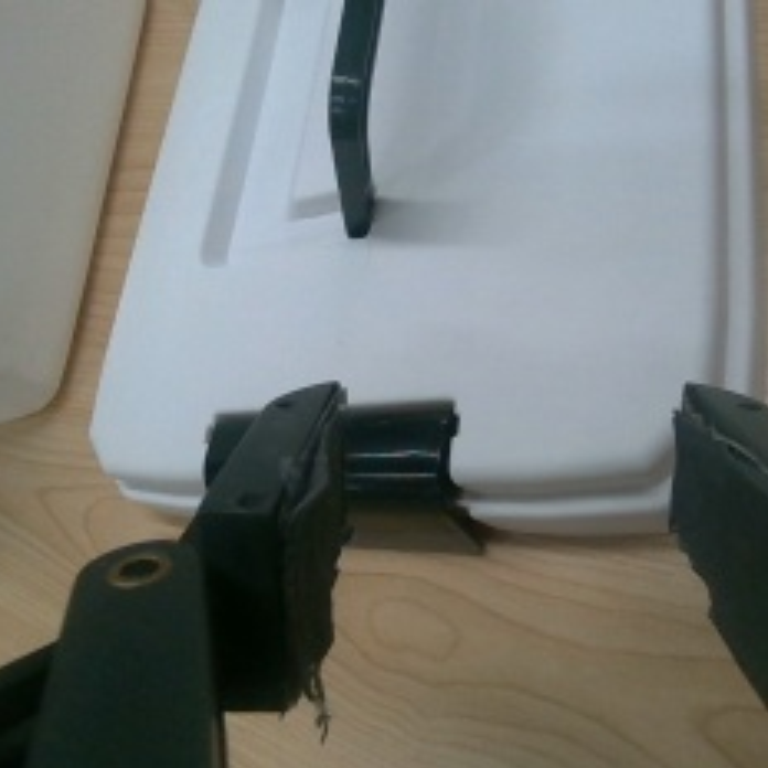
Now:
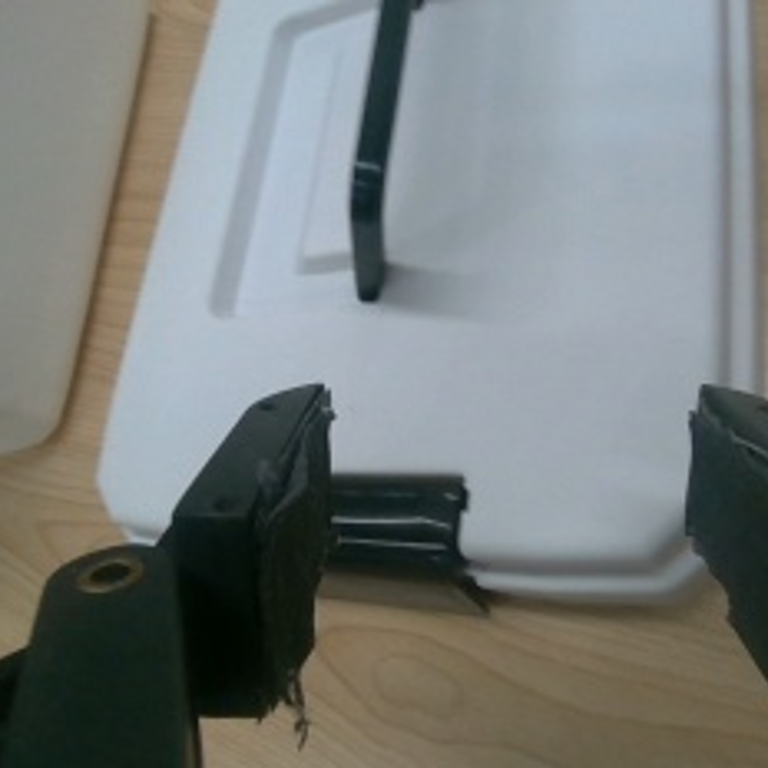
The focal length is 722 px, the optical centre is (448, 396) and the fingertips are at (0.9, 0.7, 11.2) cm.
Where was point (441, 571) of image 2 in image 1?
[433, 502]
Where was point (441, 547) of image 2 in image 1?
[432, 475]
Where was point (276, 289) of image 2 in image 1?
[268, 235]
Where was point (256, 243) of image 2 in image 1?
[248, 192]
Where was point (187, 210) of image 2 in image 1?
[180, 164]
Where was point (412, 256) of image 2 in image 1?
[399, 189]
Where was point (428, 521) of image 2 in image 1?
[419, 452]
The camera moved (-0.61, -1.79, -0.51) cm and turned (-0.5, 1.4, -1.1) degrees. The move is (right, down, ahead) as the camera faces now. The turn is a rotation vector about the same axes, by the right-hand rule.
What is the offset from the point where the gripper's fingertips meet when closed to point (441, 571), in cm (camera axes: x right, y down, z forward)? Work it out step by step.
In image 1: (433, 502)
Lens distortion: small
Without the rotation = (433, 502) rotated by (0.5, -1.4, 1.1) degrees = (413, 495)
Shift in y = 495 - 571 = -76 px
Pixels from centre = 495 - 396 = 99 px
Depth = (focal length * move down - pixels from centre * move ahead) / shift = (722 * (-1.79) - 99 * (-0.51)) / (-76) = (-1292.38 - (-50.49)) / (-76) = -1241.89 / (-76) = 16.3 cm
Right of the camera = (x - centre x) * depth / focal length = (441 - 448) * 16.3 / 722 = -0.2 cm
Down from the camera = (y - centre y) * depth / focal length = (571 - 396) * 16.3 / 722 = 4.0 cm
Offset = (right, down, depth) - fingertips = (-0.2, 4.0, 16.3) - (0.9, 0.7, 11.2) = (-1.1, 3.3, 5.1) cm
Would closing now pinch that exact spot? no
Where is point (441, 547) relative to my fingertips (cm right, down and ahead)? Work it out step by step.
In image 1: (432, 475)
Lens distortion: small
Without the rotation = (432, 475) rotated by (0.5, -1.4, 1.1) degrees = (413, 468)
Shift in y = 468 - 547 = -79 px
Pixels from centre = 468 - 396 = 72 px
Depth = (focal length * move down - pixels from centre * move ahead) / shift = (722 * (-1.79) - 72 * (-0.51)) / (-79) = (-1292.38 - (-36.72)) / (-79) = -1255.66 / (-79) = 15.9 cm
Right of the camera = (x - centre x) * depth / focal length = (441 - 448) * 15.9 / 722 = -0.2 cm
Down from the camera = (y - centre y) * depth / focal length = (547 - 396) * 15.9 / 722 = 3.3 cm
Offset = (right, down, depth) - fingertips = (-0.2, 3.3, 15.9) - (0.9, 0.7, 11.2) = (-1.1, 2.6, 4.7) cm
Would closing now pinch that exact spot? no
